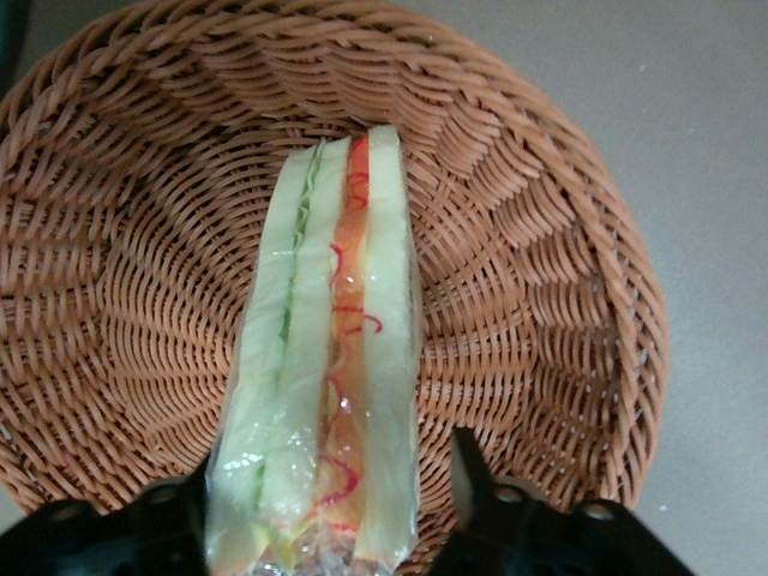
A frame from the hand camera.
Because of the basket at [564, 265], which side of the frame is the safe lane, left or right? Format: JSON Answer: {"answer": "left"}
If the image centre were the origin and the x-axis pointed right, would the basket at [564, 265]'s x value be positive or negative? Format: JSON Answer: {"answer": "positive"}
